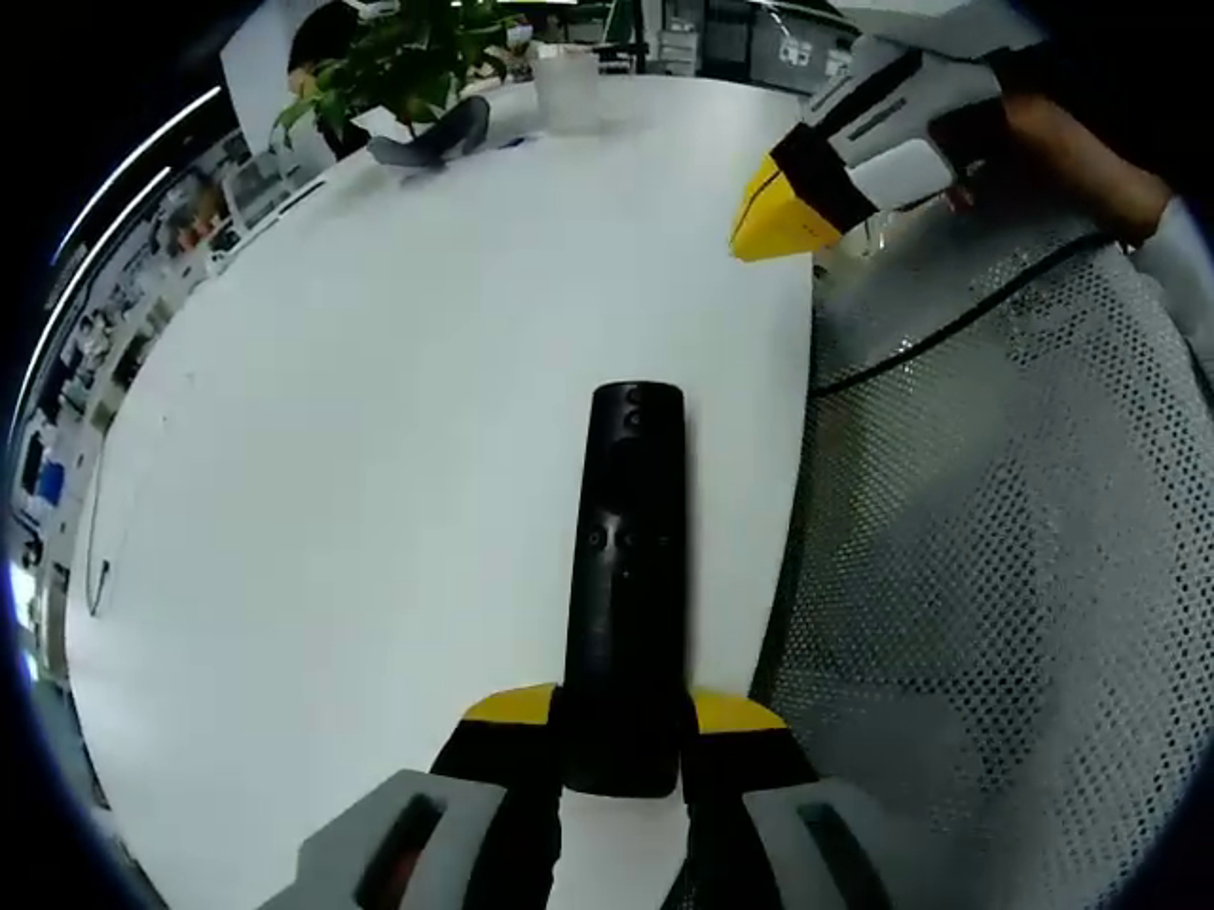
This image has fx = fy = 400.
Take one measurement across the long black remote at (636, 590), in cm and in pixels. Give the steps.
Real span ≈ 3.4 cm
Edges: (571, 590), (685, 590)
Span in pixels = 685 - 571 = 114 px
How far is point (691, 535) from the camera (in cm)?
14.7
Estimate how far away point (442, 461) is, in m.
0.16
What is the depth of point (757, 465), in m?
0.16
